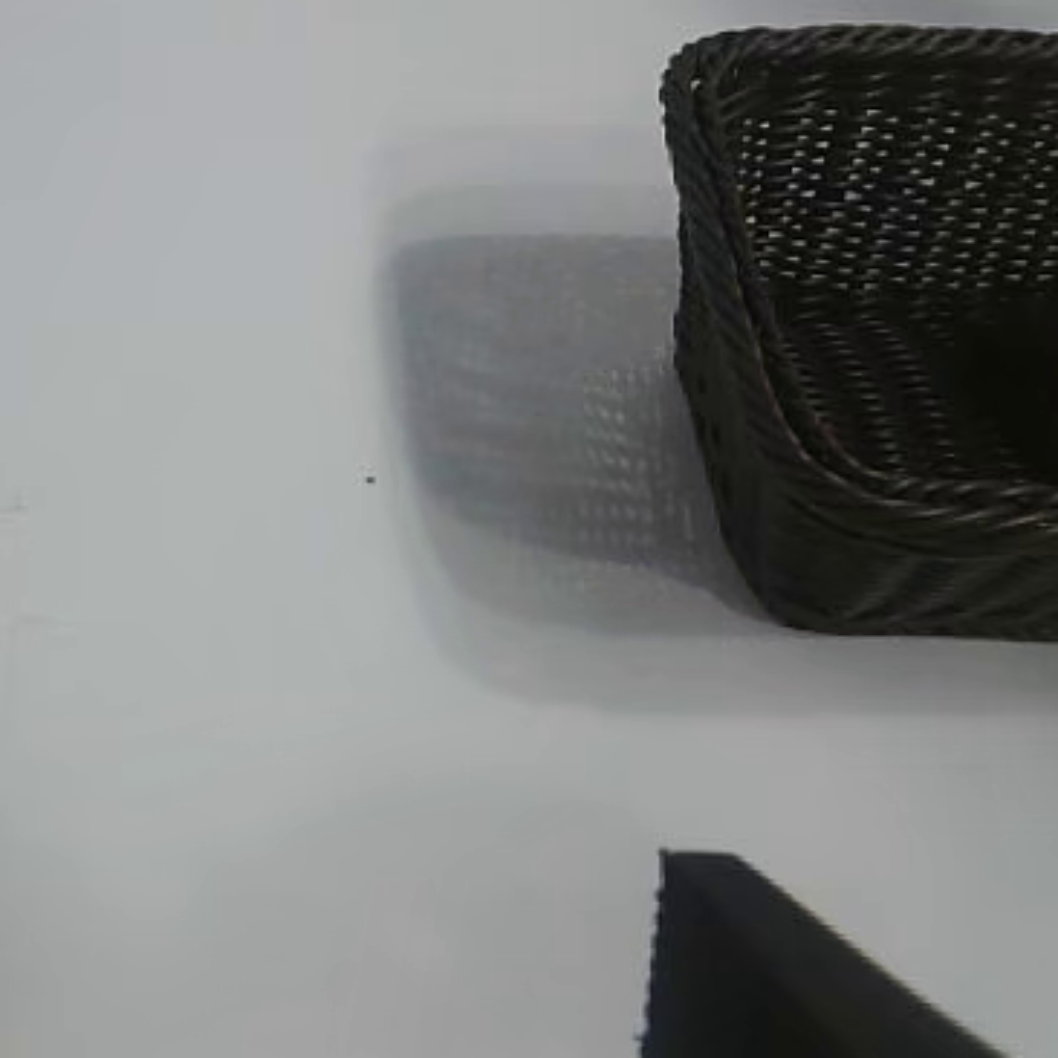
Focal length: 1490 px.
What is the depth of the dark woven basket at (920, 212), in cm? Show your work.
True size: about 18.7 cm
Edges: (946, 30), (946, 631)
Apparent size = 631 - 30 = 601 px
Depth = focal length * true size / apparent size = 1490 * 18.7 / 601 = 46.4 cm
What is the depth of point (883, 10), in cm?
66.8
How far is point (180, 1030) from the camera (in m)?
0.360
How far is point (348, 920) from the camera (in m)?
0.380
